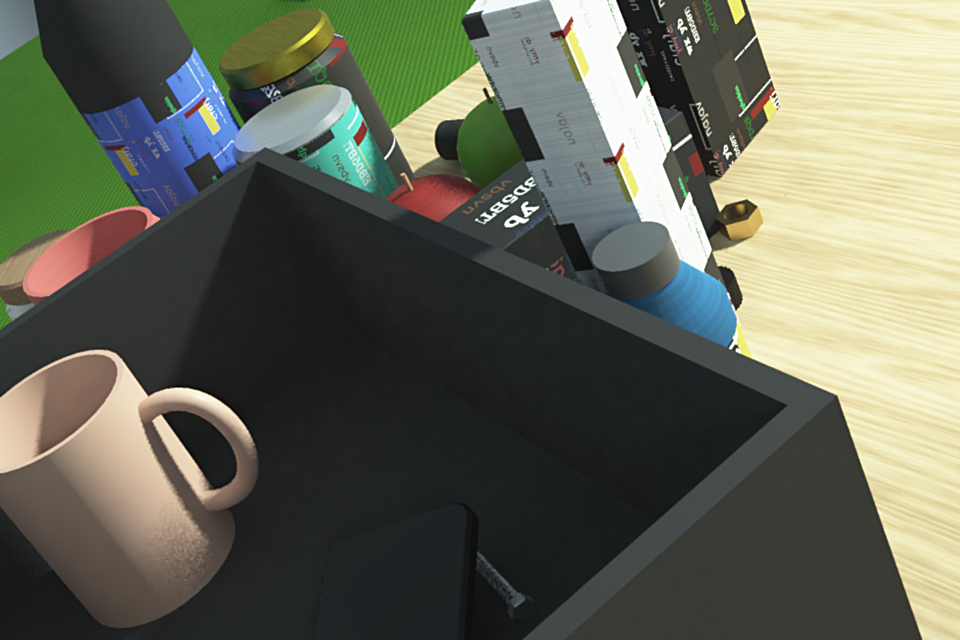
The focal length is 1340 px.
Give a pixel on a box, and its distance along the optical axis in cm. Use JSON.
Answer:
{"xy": [585, 124], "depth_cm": 51.1}

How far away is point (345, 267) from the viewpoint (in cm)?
67.6

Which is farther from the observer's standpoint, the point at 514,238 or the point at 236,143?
the point at 236,143

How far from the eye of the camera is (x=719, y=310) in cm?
49.5

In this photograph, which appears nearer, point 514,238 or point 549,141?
point 549,141

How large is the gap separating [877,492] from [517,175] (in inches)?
9.81

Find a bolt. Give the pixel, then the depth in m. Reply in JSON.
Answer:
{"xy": [505, 590], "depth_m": 0.528}

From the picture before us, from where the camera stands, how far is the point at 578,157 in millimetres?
523

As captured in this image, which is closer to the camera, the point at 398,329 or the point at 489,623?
the point at 489,623

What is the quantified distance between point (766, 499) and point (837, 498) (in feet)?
0.095

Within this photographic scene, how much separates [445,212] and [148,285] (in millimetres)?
154

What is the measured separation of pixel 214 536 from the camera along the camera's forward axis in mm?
626

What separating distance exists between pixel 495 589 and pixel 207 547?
159 millimetres

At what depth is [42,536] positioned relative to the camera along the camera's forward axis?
1.936 feet

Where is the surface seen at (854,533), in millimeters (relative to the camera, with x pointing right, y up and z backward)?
(110, -63, -395)

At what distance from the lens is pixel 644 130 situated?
54.1 cm

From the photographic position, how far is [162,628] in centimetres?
60.9

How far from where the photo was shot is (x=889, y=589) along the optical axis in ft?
1.350

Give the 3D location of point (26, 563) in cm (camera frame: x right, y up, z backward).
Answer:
(-22.9, -12.3, -67.8)
